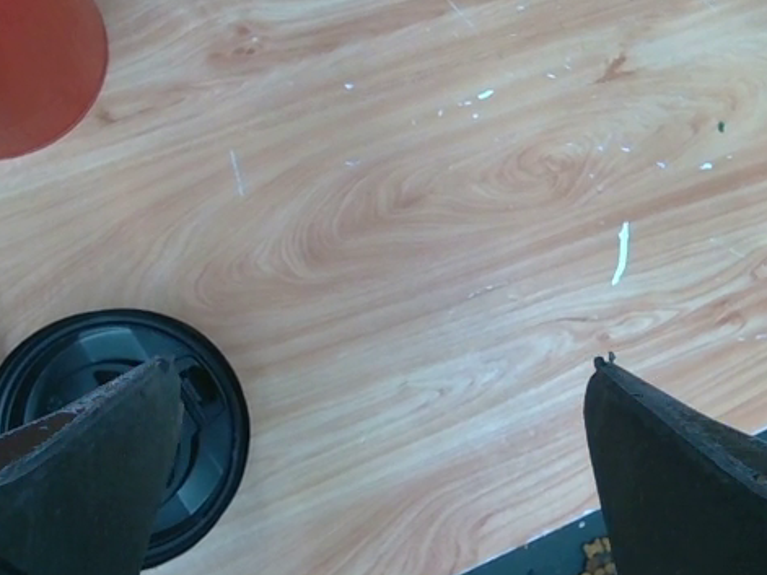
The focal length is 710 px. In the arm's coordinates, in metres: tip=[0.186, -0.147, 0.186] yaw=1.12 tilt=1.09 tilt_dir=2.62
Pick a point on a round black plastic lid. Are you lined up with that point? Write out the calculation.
Round black plastic lid: at (90, 347)
Spot straight below the gripper: (328, 403)
Gap right in the picture ~ -0.090 m
Gap up in the picture ~ 0.016 m
Picture right, in the arm's axes = (cos(yaw), sin(yaw)) = (cos(1.12), sin(1.12)) = (0.436, 0.900)
Picture up, in the arm's axes = (-sin(yaw), cos(yaw)) = (-0.900, 0.436)
Move = gap right * picture right + gap up * picture up = -0.090 * (0.436, 0.900) + 0.016 * (-0.900, 0.436) = (-0.054, -0.074) m
New position = tip + move = (0.186, -0.147) + (-0.054, -0.074) = (0.132, -0.221) m
Length of the move = sqrt((-0.054)**2 + (-0.074)**2) = 0.092 m
Lined up (within 0.02 m)? 0.092 >= 0.02, so no
